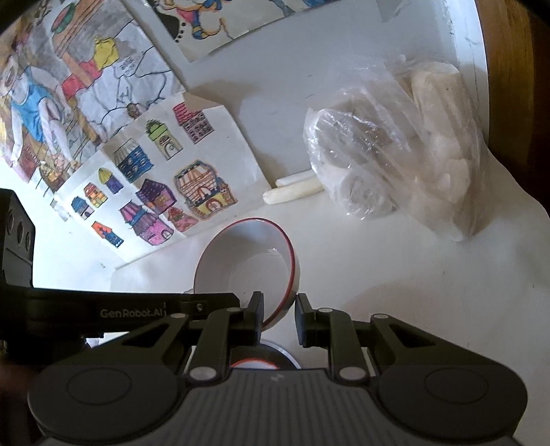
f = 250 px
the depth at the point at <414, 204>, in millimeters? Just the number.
224

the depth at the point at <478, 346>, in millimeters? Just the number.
157

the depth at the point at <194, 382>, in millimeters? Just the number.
51

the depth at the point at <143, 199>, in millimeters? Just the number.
377

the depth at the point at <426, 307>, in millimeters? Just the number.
205

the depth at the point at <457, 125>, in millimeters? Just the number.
176

